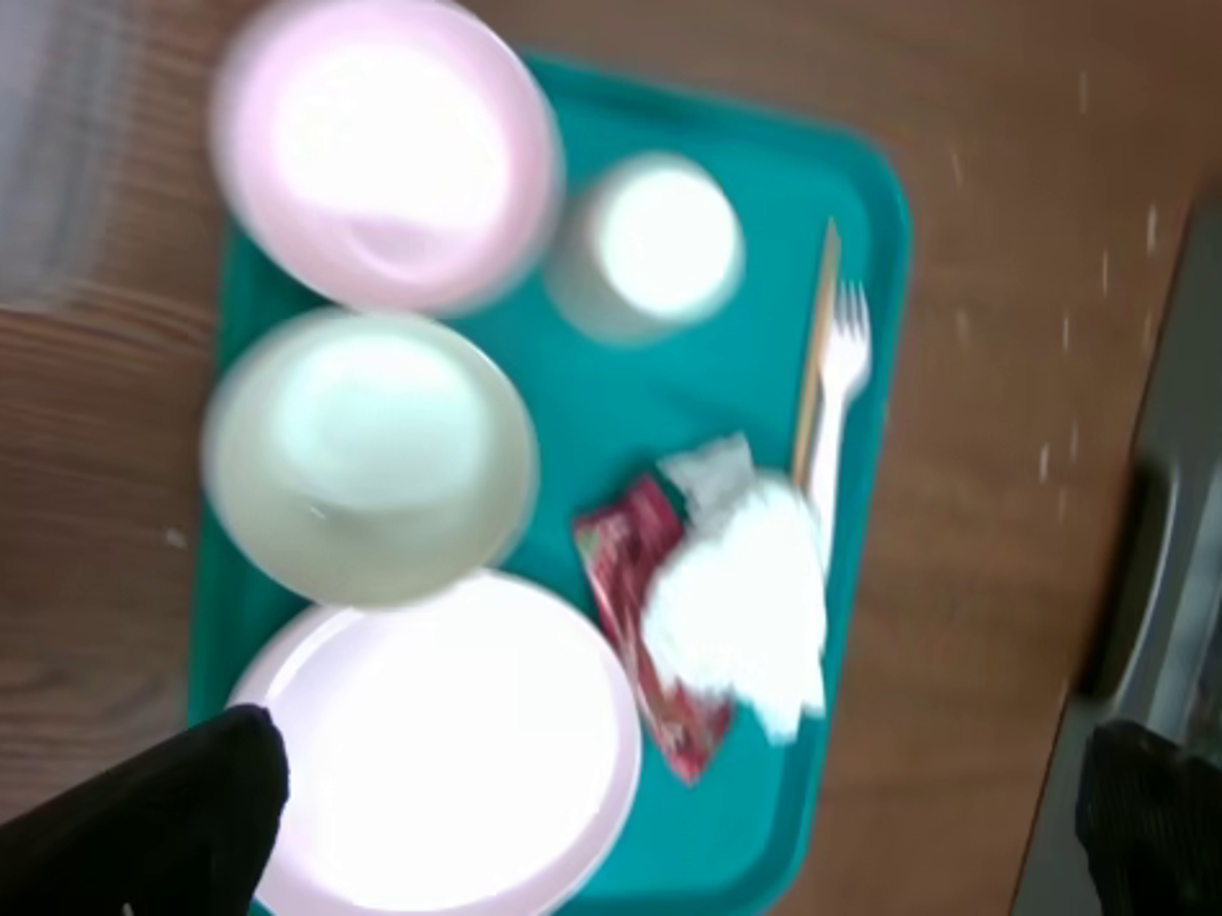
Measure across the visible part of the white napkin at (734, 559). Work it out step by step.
Real size ≈ 13.1 cm
Opposite edges: (734, 438), (734, 698)
Apparent size = 698 - 438 = 260 px
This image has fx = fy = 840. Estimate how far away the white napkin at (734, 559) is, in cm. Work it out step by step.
Depth = focal length * real size / apparent size = 840 * 13.1 / 260 = 42.3 cm
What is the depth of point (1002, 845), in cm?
51.0
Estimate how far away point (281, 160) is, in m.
0.321
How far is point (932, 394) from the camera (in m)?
0.450
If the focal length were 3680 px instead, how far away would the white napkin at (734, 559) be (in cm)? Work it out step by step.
Depth = focal length * real size / apparent size = 3680 * 13.1 / 260 = 185.4 cm
